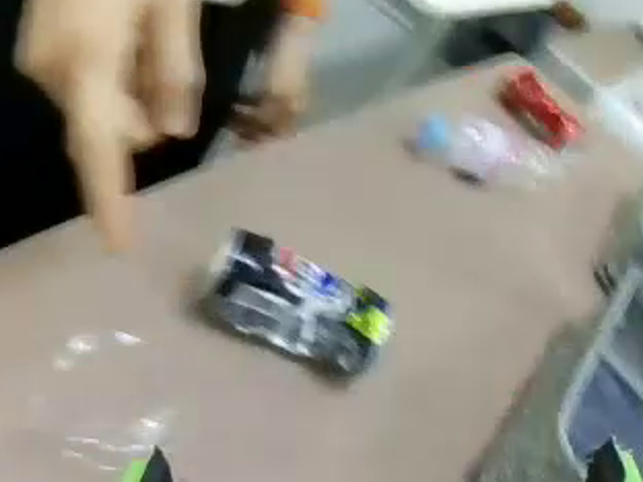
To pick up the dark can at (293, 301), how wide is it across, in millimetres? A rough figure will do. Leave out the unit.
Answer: 57
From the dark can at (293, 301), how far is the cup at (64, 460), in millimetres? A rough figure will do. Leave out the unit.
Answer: 163
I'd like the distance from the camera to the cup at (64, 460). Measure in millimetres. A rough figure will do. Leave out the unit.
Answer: 340
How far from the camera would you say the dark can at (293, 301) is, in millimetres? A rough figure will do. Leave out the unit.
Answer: 439
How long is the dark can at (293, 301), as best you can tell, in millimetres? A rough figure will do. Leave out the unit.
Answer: 107
